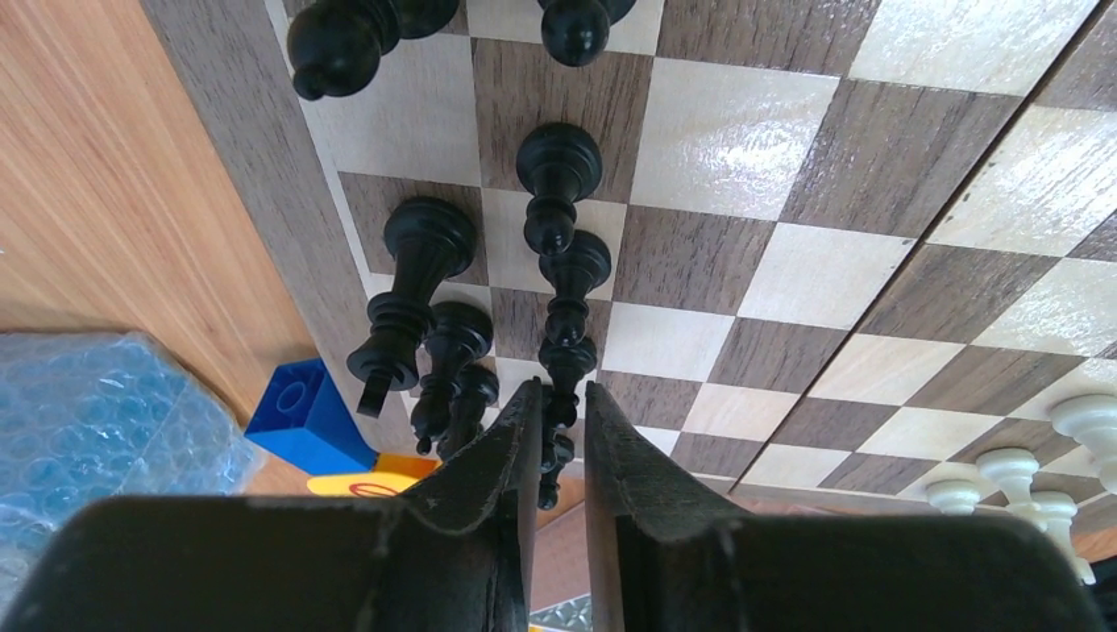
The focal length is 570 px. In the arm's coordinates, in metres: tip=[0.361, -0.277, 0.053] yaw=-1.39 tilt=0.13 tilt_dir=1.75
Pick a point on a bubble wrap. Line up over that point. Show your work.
Bubble wrap: pixel (92, 408)
Going straight down, the gripper lands at: (569, 351)
Gap right in the picture ≈ -0.173 m
Gap up in the picture ≈ -0.056 m
Picture right, in the arm's axes = (cos(yaw), sin(yaw)) = (cos(-1.39), sin(-1.39)) = (0.180, -0.984)
Picture up, in the arm's axes = (-sin(yaw), cos(yaw)) = (0.984, 0.180)
Move = gap right × picture right + gap up × picture up = -0.173 × (0.180, -0.984) + (-0.056) × (0.984, 0.180) = (-0.086, 0.160) m
Goal = tip + move = (0.361, -0.277) + (-0.086, 0.160) = (0.275, -0.117) m
Distance to move = √((-0.086)² + 0.160²) = 0.182 m
Lined up before the move (within 0.02 m)? 0.182 ≥ 0.02, so no
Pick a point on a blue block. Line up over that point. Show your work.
Blue block: pixel (300, 419)
Going straight down, the gripper lands at: (569, 351)
Gap right in the picture ≈ -0.097 m
Gap up in the picture ≈ -0.058 m
Picture right, in the arm's axes = (cos(yaw), sin(yaw)) = (cos(-1.39), sin(-1.39)) = (0.180, -0.984)
Picture up, in the arm's axes = (-sin(yaw), cos(yaw)) = (0.984, 0.180)
Move = gap right × picture right + gap up × picture up = -0.097 × (0.180, -0.984) + (-0.058) × (0.984, 0.180) = (-0.075, 0.085) m
Goal = tip + move = (0.361, -0.277) + (-0.075, 0.085) = (0.286, -0.192) m
Distance to move = √((-0.075)² + 0.085²) = 0.113 m
Lined up before the move (within 0.02 m)? 0.113 ≥ 0.02, so no
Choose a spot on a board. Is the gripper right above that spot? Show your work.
Board: pixel (790, 263)
Going straight down, the gripper lands at: (569, 351)
Gap right in the picture ≈ 0.047 m
Gap up in the picture ≈ 0.041 m
Picture right, in the arm's axes = (cos(yaw), sin(yaw)) = (cos(-1.39), sin(-1.39)) = (0.180, -0.984)
Picture up, in the arm's axes = (-sin(yaw), cos(yaw)) = (0.984, 0.180)
Move = gap right × picture right + gap up × picture up = 0.047 × (0.180, -0.984) + 0.041 × (0.984, 0.180) = (0.049, -0.039) m
Goal = tip + move = (0.361, -0.277) + (0.049, -0.039) = (0.410, -0.316) m
Distance to move = √(0.049² + (-0.039)²) = 0.063 m
Lined up (within 0.02 m)? 0.063 ≥ 0.02, so no
